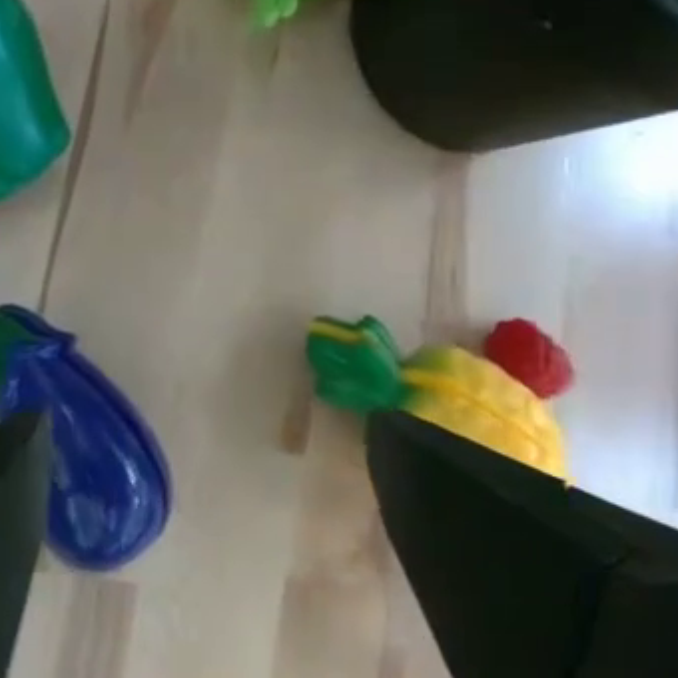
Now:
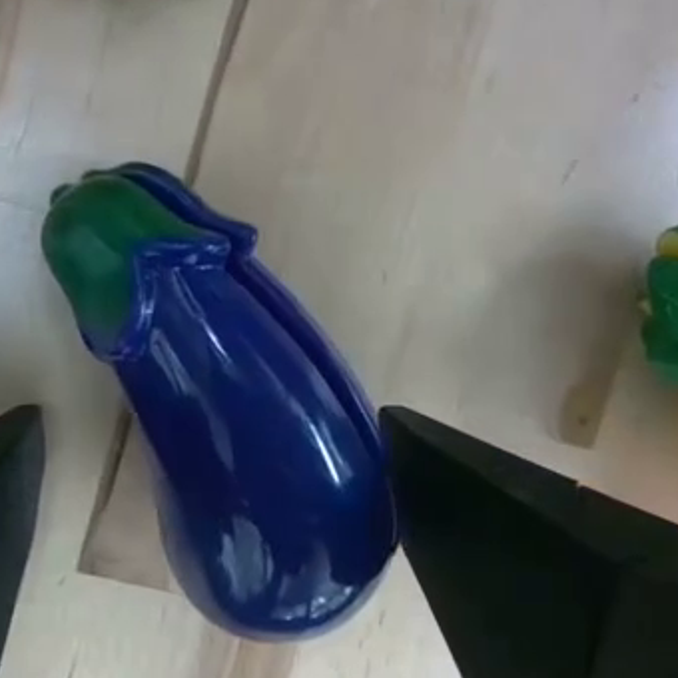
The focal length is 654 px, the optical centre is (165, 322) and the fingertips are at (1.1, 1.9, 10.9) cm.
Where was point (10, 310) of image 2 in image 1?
out of view
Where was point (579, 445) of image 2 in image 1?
[295, 453]
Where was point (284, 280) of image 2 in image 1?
[94, 361]
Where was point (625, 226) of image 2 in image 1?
[301, 314]
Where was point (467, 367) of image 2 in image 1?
[220, 411]
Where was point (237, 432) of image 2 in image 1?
[74, 453]
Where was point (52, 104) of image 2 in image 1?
out of view
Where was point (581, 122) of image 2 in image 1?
[268, 255]
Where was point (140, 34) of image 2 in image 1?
[8, 232]
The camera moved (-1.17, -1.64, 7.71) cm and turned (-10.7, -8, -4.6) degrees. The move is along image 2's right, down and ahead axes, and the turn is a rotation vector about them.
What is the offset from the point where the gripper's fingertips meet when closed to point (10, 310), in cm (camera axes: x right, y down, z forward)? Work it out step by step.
Match in image 1: out of view, so can't triangulate
Depth ≈ 10.9 cm
Right of the camera = (x - centre x) · depth / focal length = (10 - 165) · 10.9 / 654 = -2.6 cm
Down from the camera = (y - centre y) · depth / focal length = (310 - 322) · 10.9 / 654 = -0.2 cm
Offset = (right, down, depth) - fingertips = (-2.6, -0.2, 10.9) - (1.1, 1.9, 10.9) = (-3.7, -2.1, 0.0) cm
Would the fingertips close on that exact spot? no
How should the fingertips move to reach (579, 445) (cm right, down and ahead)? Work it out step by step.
Match in image 1: (295, 453)
Lens distortion: small
With the camera's turn undone = (295, 453) rotated by (10.7, 8, 4.6) degrees = (383, 345)
Disparity in x = 383 - 579 = -196 px
Pixels from centre = 383 - 165 = 218 px
Depth = (focal length · move right - pixels from centre · move ahead) / disparity = (654 · (-1.17) - 218 · 7.71) / (-196) = (-765.18 - 1680.78) / (-196) = -2445.96 / (-196) = 12.5 cm
Right of the camera = (x - centre x) · depth / focal length = (579 - 165) · 12.5 / 654 = 7.9 cm
Down from the camera = (y - centre y) · depth / focal length = (445 - 322) · 12.5 / 654 = 2.4 cm
Offset = (right, down, depth) - fingertips = (7.9, 2.4, 12.5) - (1.1, 1.9, 10.9) = (6.8, 0.5, 1.6) cm
Would the fingertips close on that exact spot? no
